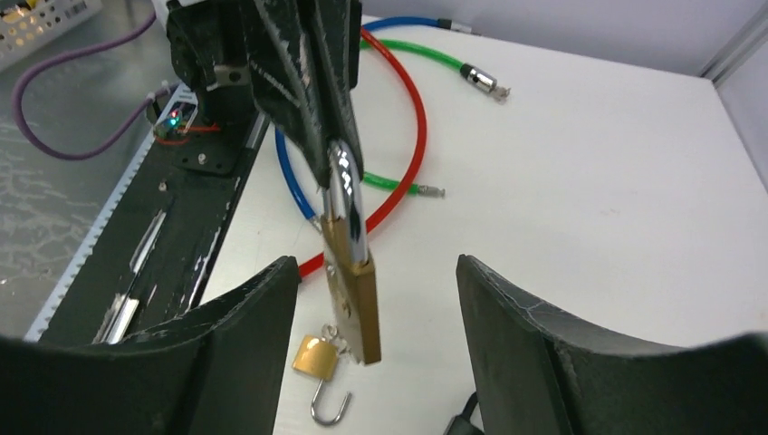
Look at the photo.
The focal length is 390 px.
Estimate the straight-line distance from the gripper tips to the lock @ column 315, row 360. 23.8 cm
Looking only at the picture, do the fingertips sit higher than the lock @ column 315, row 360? yes
